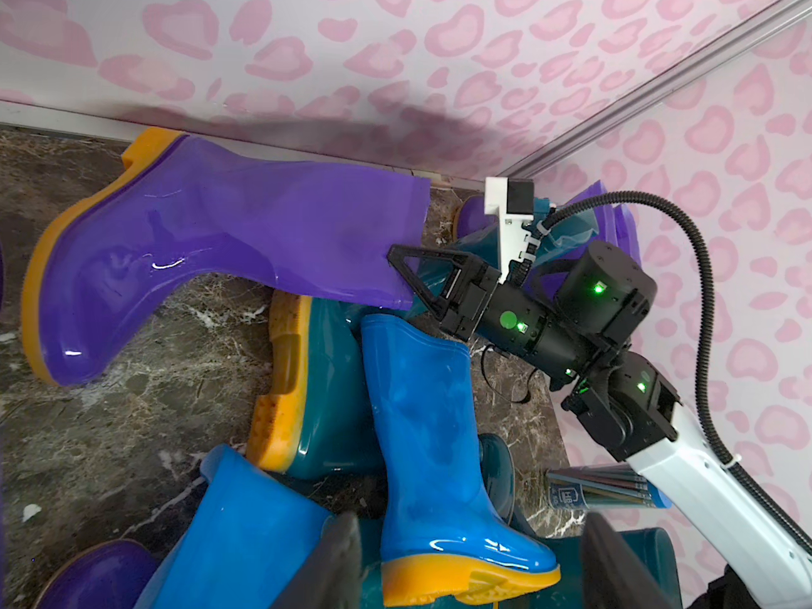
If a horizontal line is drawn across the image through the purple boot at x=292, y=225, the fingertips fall below it.
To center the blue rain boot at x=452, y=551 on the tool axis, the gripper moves 15 millimeters left and 275 millimeters down.
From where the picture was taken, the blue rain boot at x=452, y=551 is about 378 millimeters away.
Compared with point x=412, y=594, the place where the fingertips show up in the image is higher.
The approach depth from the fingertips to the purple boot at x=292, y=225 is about 323 millimeters.
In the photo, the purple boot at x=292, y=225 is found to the left of the gripper.
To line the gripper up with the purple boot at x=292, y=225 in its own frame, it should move 167 millimeters left and 36 millimeters down.
